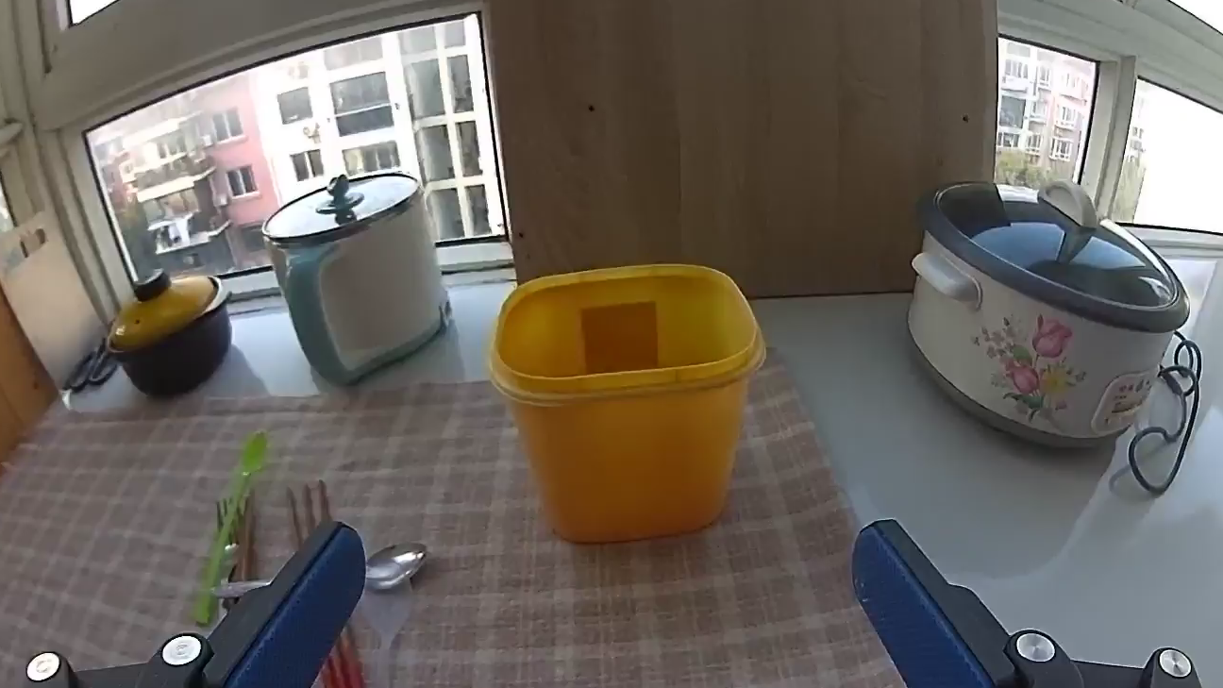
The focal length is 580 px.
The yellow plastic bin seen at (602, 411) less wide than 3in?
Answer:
No
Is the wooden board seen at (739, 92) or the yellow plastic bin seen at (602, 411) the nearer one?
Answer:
The yellow plastic bin
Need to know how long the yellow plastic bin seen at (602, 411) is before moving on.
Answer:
Around 6.6in
